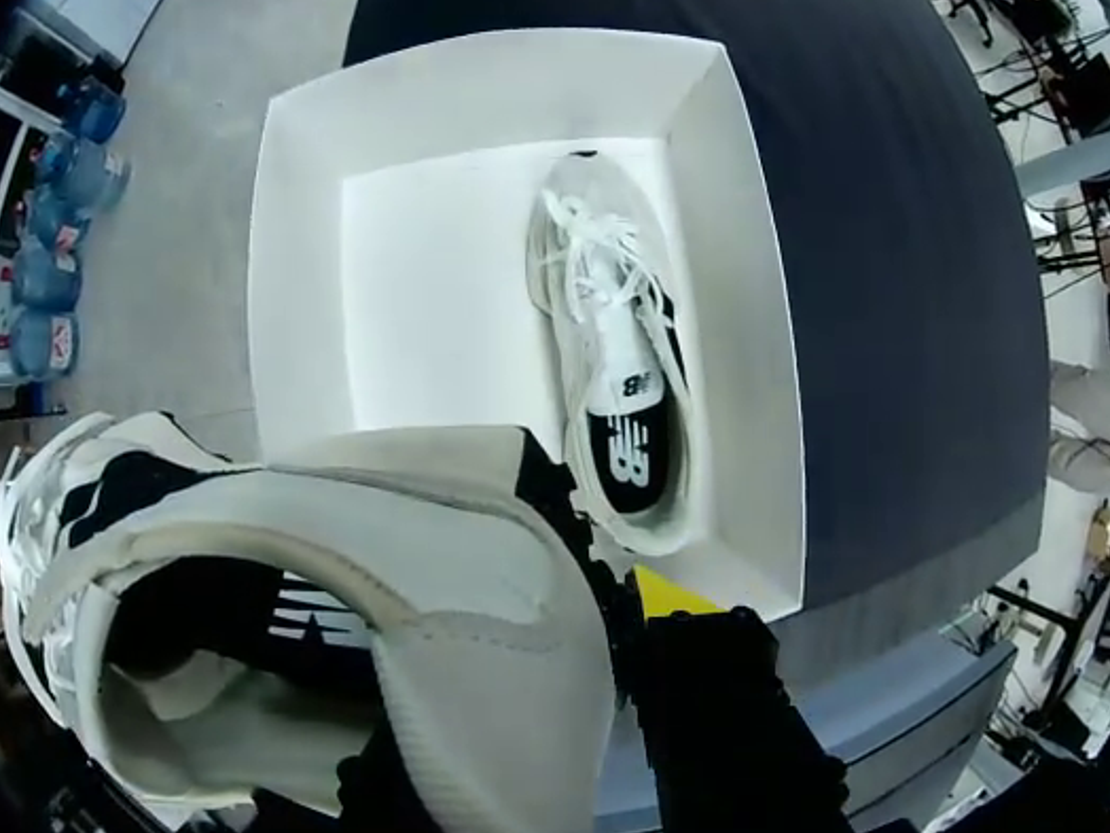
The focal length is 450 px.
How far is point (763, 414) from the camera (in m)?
0.274
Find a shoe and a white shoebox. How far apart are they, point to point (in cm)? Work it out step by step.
Shoe: pixel (594, 238), depth ≈ 27.1 cm
White shoebox: pixel (407, 164), depth ≈ 32.8 cm
Difference across the image ≈ 19.3 cm
Depth difference = 32.8 - 27.1 = 5.7 cm
Total distance = √(difference across the image² + depth difference²) = √(19.3² + 5.7²) = 20.1 cm
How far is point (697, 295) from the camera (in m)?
0.356
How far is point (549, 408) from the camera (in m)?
0.355
